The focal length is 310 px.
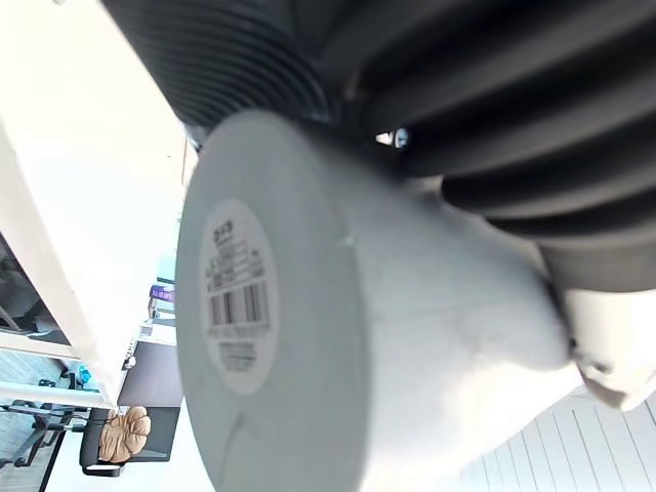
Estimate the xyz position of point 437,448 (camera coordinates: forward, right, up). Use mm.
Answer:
(52, 17, -33)

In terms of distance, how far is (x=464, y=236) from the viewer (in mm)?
61

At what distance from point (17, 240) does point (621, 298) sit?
1.269 ft

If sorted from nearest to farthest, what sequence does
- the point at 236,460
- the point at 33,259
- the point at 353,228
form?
the point at 353,228 < the point at 236,460 < the point at 33,259

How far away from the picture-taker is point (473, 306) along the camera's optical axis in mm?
58

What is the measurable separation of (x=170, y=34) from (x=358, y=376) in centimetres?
7.4

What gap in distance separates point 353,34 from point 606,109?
38mm

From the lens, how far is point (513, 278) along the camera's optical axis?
0.209ft

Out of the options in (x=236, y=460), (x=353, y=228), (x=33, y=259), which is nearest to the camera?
(x=353, y=228)

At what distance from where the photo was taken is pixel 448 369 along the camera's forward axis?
2.10 inches

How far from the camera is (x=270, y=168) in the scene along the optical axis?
0.06 m

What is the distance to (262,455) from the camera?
0.221ft

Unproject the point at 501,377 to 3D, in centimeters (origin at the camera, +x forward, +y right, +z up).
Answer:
(6.0, 3.1, -2.4)

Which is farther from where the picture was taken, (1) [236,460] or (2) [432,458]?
(1) [236,460]

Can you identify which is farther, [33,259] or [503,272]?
[33,259]

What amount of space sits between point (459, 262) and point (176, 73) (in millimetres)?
73

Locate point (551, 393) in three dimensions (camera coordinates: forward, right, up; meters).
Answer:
(0.070, 0.048, -0.031)

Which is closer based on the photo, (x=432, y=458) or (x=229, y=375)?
(x=432, y=458)

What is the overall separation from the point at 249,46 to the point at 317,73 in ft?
0.05

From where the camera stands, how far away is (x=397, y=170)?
0.198 feet

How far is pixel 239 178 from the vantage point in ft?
0.23

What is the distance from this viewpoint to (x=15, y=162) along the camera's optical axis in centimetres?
23.7

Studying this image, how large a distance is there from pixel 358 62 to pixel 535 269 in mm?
55
